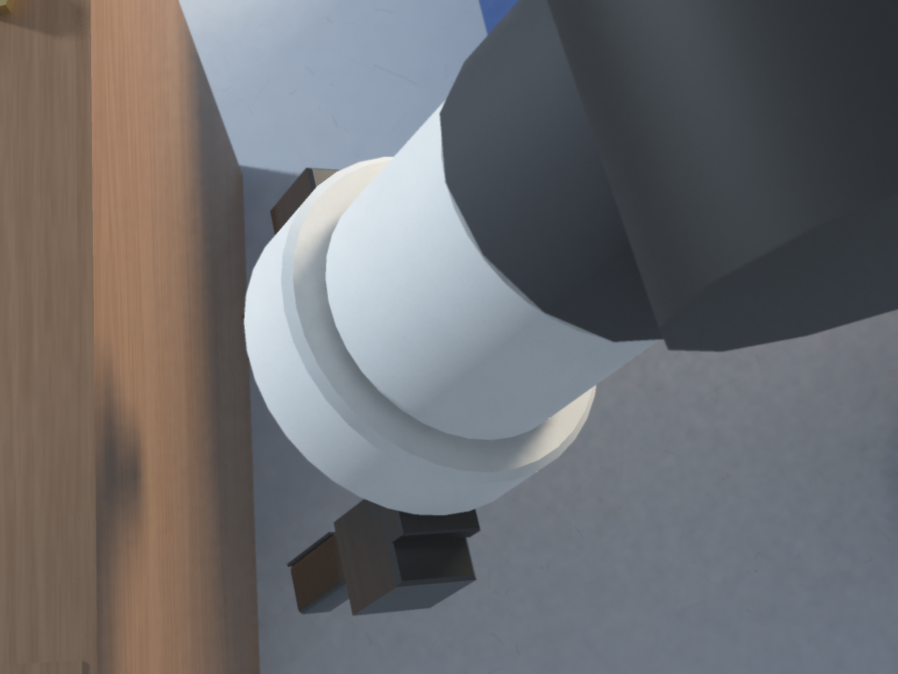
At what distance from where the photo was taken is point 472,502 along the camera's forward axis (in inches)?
14.21

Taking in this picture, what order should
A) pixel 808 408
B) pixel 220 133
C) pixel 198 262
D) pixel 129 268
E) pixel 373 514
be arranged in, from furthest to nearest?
pixel 808 408
pixel 220 133
pixel 198 262
pixel 129 268
pixel 373 514

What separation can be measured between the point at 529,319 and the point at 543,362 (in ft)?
0.047

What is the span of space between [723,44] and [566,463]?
51.1 cm

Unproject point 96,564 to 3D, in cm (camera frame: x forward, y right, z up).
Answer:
(38.0, -8.4, -5.4)

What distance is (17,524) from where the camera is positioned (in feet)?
1.254

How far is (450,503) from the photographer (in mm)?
357

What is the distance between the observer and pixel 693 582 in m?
0.713

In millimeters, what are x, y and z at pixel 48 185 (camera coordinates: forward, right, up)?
(403, -102, 38)

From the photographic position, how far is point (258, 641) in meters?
0.704

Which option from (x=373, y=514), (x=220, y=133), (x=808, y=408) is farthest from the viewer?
(x=808, y=408)

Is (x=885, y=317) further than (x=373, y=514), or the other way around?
(x=885, y=317)

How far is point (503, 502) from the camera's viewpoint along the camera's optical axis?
721 millimetres

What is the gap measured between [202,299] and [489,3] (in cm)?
23.4

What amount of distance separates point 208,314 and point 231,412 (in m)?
0.065

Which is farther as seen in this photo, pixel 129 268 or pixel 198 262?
pixel 198 262

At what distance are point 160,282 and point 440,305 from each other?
20.6 cm

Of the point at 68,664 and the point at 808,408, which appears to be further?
the point at 808,408

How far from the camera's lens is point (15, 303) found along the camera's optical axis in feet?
1.298

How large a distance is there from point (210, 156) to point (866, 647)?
1.174 ft

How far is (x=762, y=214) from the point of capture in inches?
8.73

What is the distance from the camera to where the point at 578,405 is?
0.369m

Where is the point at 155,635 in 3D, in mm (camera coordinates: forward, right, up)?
(453, -84, -85)
